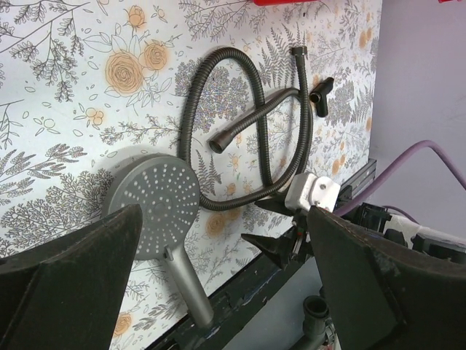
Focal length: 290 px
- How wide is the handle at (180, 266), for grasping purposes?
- For the handle at (180, 266), the width is 1.1 inches.
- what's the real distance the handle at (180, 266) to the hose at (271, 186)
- From the handle at (180, 266) to the hose at (271, 186) it is 8.3 inches.
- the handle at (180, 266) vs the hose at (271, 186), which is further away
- Comparing how far the handle at (180, 266) and the hose at (271, 186) are from the camera, the farther is the hose.
